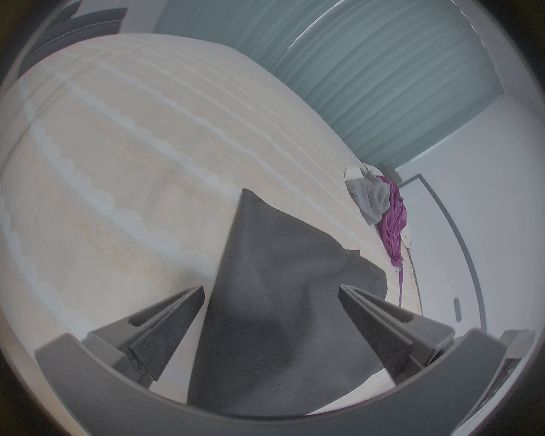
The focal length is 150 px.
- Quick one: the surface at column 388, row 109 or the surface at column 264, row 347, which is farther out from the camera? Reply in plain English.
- For the surface at column 264, row 347 versus the surface at column 388, row 109, the deeper object is the surface at column 388, row 109.
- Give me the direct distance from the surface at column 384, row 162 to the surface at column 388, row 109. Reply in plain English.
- The distance separating the surface at column 384, row 162 and the surface at column 388, row 109 is roughly 24.8 inches.
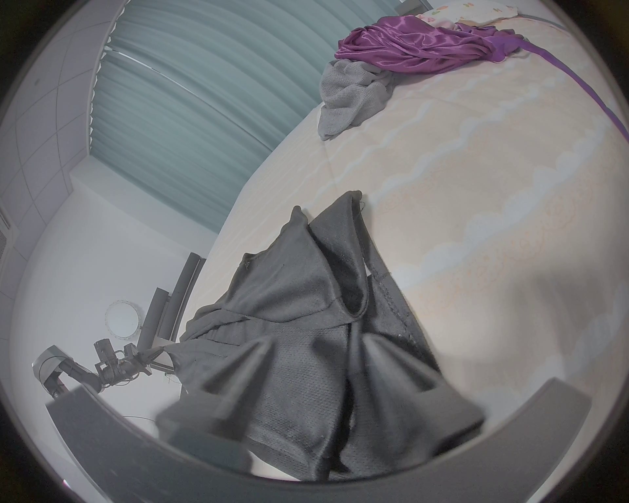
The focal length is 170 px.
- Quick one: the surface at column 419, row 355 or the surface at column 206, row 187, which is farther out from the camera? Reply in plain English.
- For the surface at column 206, row 187 versus the surface at column 419, row 355, the deeper object is the surface at column 206, row 187.
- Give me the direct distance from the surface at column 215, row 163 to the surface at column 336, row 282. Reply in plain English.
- The distance separating the surface at column 215, row 163 and the surface at column 336, row 282 is roughly 81.3 inches.
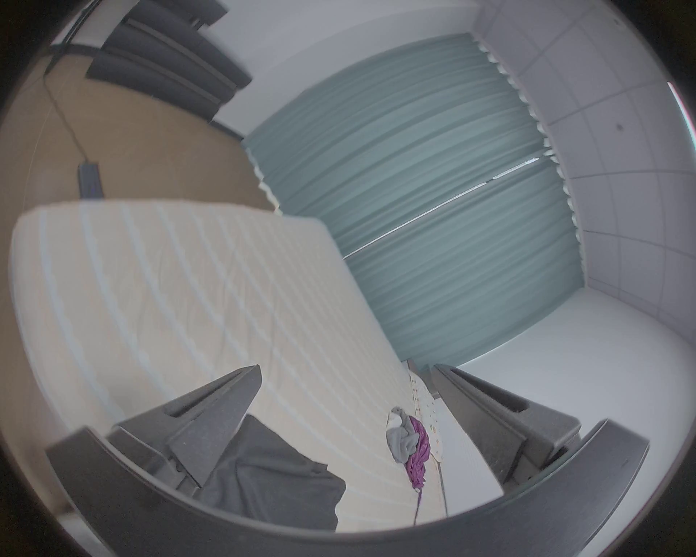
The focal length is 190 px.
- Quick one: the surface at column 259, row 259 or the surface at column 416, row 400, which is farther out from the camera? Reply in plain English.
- For the surface at column 416, row 400 versus the surface at column 259, row 259, the deeper object is the surface at column 416, row 400.
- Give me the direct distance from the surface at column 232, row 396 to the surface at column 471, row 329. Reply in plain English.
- The distance separating the surface at column 232, row 396 and the surface at column 471, row 329 is roughly 86.7 inches.
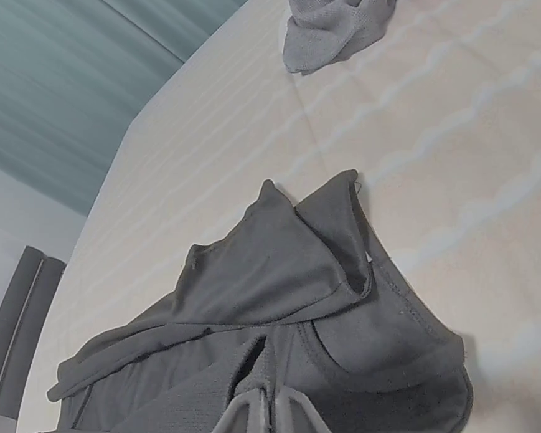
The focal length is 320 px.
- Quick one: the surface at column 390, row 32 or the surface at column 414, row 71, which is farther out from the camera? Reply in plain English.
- For the surface at column 414, row 71 versus the surface at column 390, row 32, the deeper object is the surface at column 390, row 32.
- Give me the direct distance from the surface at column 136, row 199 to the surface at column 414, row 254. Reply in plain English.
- The distance separating the surface at column 136, row 199 and the surface at column 414, row 254 is roughly 25.4 inches.
